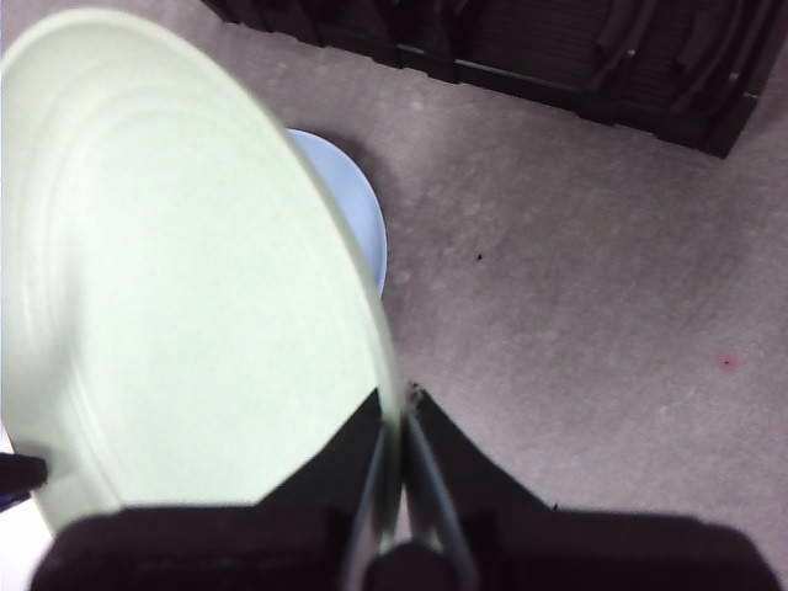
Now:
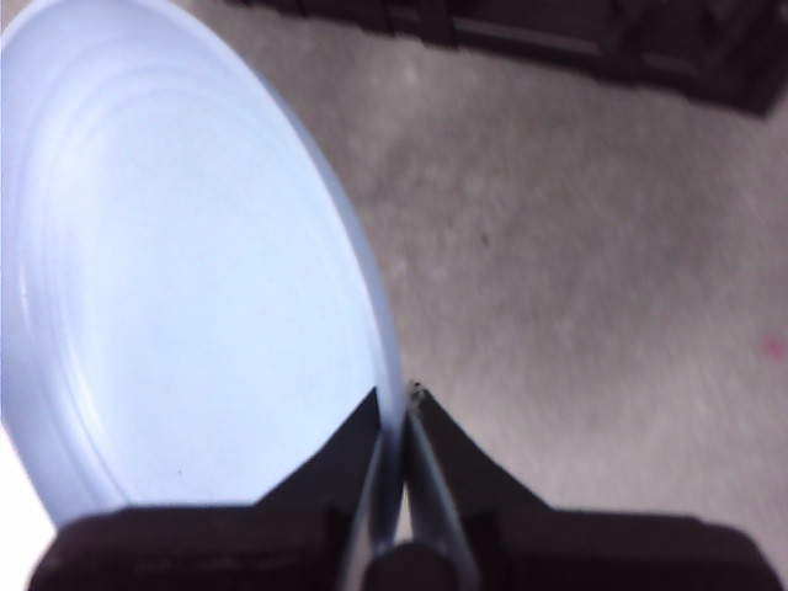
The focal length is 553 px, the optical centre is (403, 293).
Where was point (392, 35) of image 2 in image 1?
[400, 68]
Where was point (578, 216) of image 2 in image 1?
[561, 239]
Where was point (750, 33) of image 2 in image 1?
[716, 86]
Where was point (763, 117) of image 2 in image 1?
[722, 158]
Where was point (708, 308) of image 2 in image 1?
[672, 325]
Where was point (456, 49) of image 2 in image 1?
[457, 84]
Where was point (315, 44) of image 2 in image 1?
[330, 72]
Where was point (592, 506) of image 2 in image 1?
[566, 495]
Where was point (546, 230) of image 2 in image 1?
[533, 251]
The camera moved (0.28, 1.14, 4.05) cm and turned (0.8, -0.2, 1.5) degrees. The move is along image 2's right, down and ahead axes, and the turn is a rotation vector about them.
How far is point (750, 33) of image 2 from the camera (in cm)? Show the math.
In image 1: (716, 86)
Lens distortion: small
Without the rotation = (716, 86) rotated by (-0.8, 0.2, -1.5) degrees = (712, 86)
Shift in y = 86 - 33 = 53 px
Pixels from centre = 86 - 293 = -207 px
Depth = (focal length · move down - pixels from centre · move ahead) / shift = (553 · 1.14 - (-207) · 4.05) / 53 = (630.42 - (-838.35)) / 53 = 1468.77 / 53 = 27.7 cm
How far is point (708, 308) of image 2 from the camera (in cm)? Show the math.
In image 1: (672, 325)
Lens distortion: small
Without the rotation = (672, 325) rotated by (-0.8, 0.2, -1.5) degrees = (675, 326)
Shift in x = 675 - 708 = -33 px
Pixels from centre = 675 - 403 = 272 px
Depth = (focal length · move right - pixels from centre · move ahead) / shift = (553 · 0.28 - 272 · 4.05) / (-33) = (154.84 - 1101.6) / (-33) = -946.76 / (-33) = 28.7 cm
